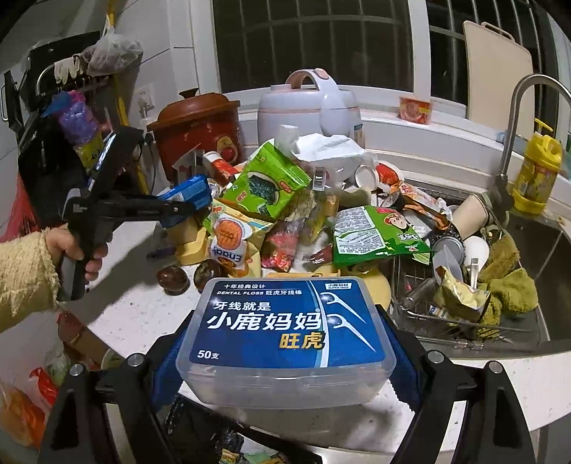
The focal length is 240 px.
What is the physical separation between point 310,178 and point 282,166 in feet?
0.122

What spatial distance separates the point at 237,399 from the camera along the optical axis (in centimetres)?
7.5

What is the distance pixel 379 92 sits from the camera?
530 mm

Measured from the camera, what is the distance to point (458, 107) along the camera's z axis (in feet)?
1.626

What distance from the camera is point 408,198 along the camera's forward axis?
1.181 feet

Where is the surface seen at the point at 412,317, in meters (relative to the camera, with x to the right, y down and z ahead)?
(0.133, 0.087, 0.207)

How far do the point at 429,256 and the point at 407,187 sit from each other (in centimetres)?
13.5

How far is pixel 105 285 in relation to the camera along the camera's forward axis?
28.5cm

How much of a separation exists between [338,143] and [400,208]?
0.483 feet

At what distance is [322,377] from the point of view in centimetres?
6.9

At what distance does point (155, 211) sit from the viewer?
0.225 meters

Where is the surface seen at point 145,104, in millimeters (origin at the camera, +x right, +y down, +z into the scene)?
(-484, -456, 624)

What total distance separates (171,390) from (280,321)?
53 millimetres

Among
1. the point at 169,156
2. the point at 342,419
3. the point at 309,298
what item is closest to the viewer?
the point at 309,298

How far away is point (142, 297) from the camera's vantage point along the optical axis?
26.2 cm

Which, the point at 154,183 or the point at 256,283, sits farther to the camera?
the point at 154,183

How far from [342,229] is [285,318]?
192 millimetres

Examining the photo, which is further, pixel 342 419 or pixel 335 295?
pixel 342 419

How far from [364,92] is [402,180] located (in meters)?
0.311

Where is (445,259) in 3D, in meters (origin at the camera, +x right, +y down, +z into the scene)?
(0.243, 0.038, 0.294)

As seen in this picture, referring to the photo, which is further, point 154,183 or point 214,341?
point 154,183

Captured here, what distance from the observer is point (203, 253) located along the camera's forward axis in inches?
12.10

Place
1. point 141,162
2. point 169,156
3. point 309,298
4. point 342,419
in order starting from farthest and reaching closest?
point 141,162, point 169,156, point 342,419, point 309,298
